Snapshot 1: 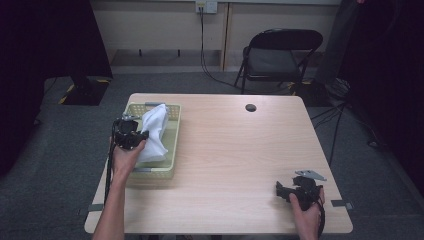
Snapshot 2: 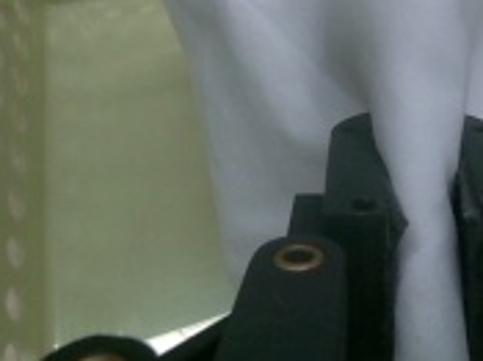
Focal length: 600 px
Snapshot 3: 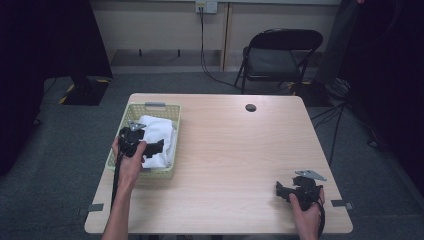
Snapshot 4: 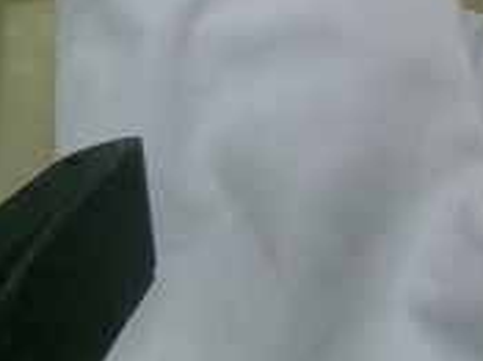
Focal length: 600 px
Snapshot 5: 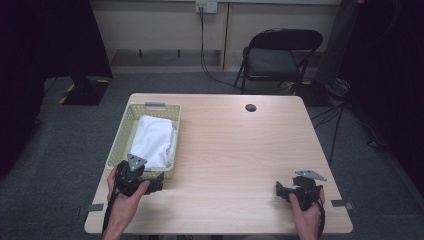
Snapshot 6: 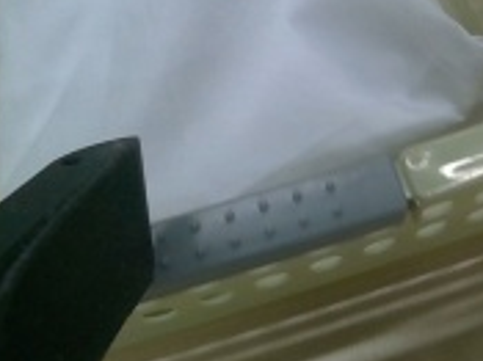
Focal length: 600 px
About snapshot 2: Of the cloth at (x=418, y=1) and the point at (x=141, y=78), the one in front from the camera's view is the cloth at (x=418, y=1).
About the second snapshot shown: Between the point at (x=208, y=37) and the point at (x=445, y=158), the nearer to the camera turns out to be the point at (x=445, y=158).
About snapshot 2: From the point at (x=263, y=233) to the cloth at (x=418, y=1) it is 2.8 inches.
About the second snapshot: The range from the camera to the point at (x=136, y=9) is 9.7 inches.
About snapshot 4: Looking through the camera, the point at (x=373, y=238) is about 6.7 inches away.
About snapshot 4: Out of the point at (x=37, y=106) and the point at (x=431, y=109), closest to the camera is the point at (x=431, y=109).
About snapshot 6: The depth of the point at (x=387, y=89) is 6.8 inches.
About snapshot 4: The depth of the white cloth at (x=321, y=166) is 6.8 inches.
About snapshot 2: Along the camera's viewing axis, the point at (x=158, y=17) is 9.6 inches out.
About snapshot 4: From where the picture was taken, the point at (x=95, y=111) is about 7.7 inches away.
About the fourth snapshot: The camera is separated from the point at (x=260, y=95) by 7.2 inches.
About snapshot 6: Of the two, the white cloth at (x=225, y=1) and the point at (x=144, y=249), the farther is the white cloth at (x=225, y=1).
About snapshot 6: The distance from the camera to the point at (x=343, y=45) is 7.3 inches.
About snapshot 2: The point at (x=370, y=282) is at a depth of 3.1 inches.
